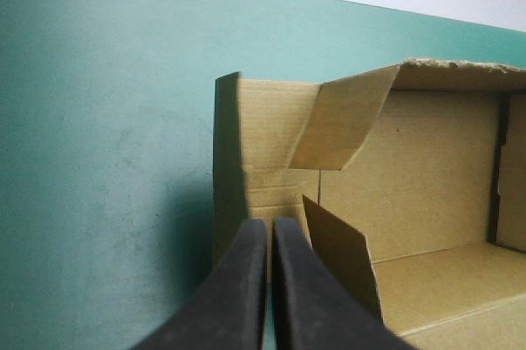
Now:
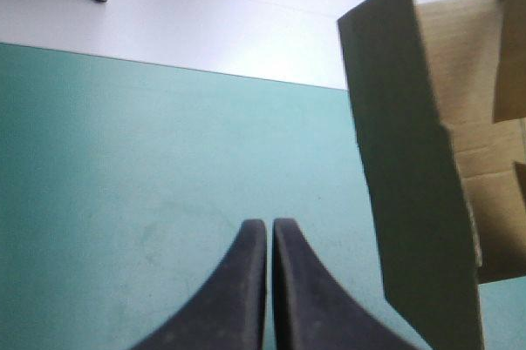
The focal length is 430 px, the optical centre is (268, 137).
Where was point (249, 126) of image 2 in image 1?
[231, 33]
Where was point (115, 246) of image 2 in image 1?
[91, 149]
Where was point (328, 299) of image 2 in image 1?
on the gripper
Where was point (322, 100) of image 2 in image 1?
[309, 9]
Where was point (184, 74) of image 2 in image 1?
out of view
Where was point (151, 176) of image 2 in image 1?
[127, 80]
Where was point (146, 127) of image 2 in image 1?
[120, 29]
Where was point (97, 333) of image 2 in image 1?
[76, 229]
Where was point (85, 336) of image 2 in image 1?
[63, 232]
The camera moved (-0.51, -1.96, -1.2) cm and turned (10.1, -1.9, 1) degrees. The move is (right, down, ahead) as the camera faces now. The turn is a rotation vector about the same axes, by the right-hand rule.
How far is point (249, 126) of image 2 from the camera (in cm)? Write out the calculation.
Same point in image 1: (231, 33)
Lens distortion: small
Without the rotation = (231, 33) rotated by (-10.1, 1.9, -1) degrees = (245, 111)
Parallax in y = 111 - 126 = -15 px
Pixels from centre = 111 - 137 = -26 px
Depth = (focal length · move down - pixels from centre · move ahead) / parallax = (430 · (-1.96) - (-26) · (-1.2)) / (-15) = (-842.8 - 31.2) / (-15) = -874 / (-15) = 58.3 cm
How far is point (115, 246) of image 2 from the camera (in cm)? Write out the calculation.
Same point in image 1: (91, 149)
Lens distortion: small
Without the rotation = (91, 149) rotated by (-10.1, 1.9, -1) degrees = (105, 228)
Parallax in y = 228 - 246 = -18 px
Pixels from centre = 228 - 137 = 91 px
Depth = (focal length · move down - pixels from centre · move ahead) / parallax = (430 · (-1.96) - 91 · (-1.2)) / (-18) = (-842.8 - (-109.2)) / (-18) = -733.6 / (-18) = 40.8 cm
